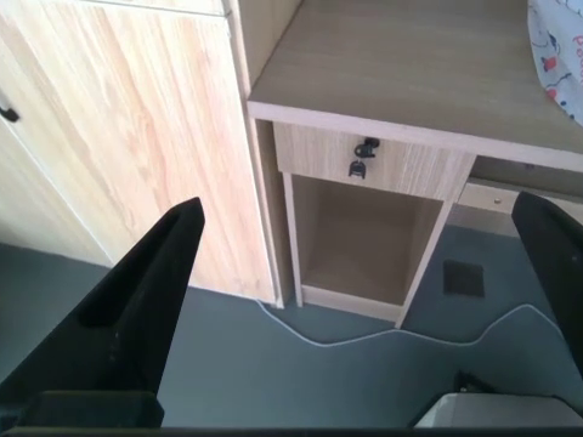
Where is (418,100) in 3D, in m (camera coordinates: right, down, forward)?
(0.178, -0.165, 0.551)

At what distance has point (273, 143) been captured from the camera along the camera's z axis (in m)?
0.68

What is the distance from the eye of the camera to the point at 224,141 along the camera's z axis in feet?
2.08

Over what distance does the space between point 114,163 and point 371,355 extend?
0.76 meters

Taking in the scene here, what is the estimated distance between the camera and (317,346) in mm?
1054

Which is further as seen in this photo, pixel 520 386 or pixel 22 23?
pixel 520 386

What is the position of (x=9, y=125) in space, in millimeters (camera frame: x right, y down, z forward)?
(-496, -163, 738)

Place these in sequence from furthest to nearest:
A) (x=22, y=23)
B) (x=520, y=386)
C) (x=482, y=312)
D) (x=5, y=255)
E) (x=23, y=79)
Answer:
(x=5, y=255), (x=482, y=312), (x=520, y=386), (x=23, y=79), (x=22, y=23)

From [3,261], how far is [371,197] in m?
1.14

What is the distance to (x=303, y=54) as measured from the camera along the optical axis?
625 millimetres

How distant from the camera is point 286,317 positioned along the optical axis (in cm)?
111.0

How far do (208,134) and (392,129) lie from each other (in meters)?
0.28

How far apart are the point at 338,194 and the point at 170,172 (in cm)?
59.4

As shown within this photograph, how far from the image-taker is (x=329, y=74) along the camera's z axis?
59.1 cm

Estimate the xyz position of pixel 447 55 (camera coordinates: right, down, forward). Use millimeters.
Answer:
(247, -258, 619)

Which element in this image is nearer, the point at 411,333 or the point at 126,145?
the point at 126,145

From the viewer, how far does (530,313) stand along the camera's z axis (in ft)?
3.53

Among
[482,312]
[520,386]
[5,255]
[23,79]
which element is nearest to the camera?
[23,79]

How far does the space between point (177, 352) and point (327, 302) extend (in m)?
0.41

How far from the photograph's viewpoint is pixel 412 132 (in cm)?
52.3

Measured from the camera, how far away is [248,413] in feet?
3.16

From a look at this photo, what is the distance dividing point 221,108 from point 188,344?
28.34 inches
